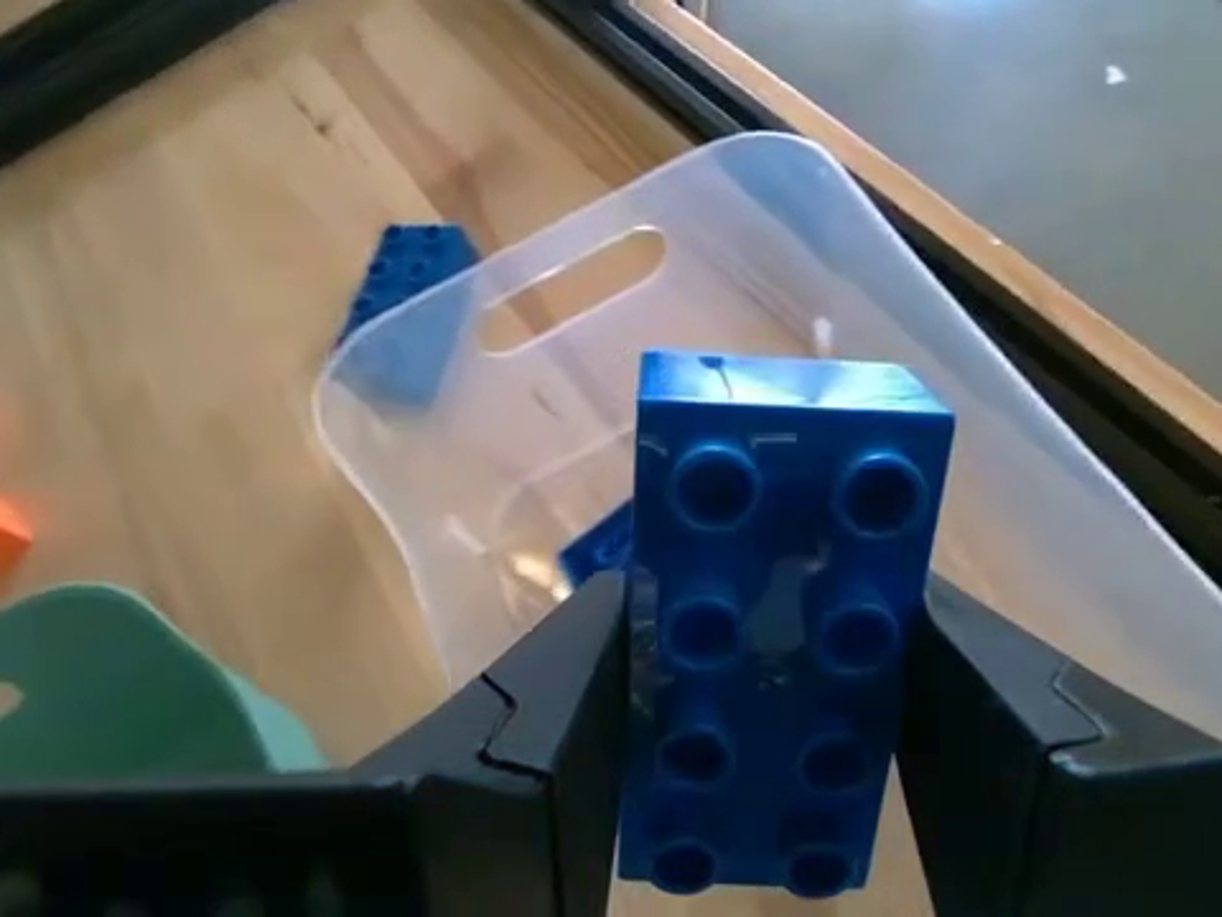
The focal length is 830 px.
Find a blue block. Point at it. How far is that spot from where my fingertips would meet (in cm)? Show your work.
Where the fingertips would meet: at (748, 602), depth ≈ 10.9 cm
Blue block: at (793, 447), depth ≈ 8.3 cm
Ahead = object depth − fingertip depth = 8.3 − 10.9 = -2.6 cm
Right of the fingertips ≈ 0.2 cm
Down from the fingertips ≈ -2.0 cm
Total distance = √(ahead² + right² + down²) = √((-2.6)² + 0.2² + (-2.0)²) = 3.3 cm
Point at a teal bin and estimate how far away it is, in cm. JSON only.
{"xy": [136, 709], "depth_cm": 21.8}
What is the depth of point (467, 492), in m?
0.273
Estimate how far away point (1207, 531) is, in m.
0.212
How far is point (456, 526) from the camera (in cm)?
26.8
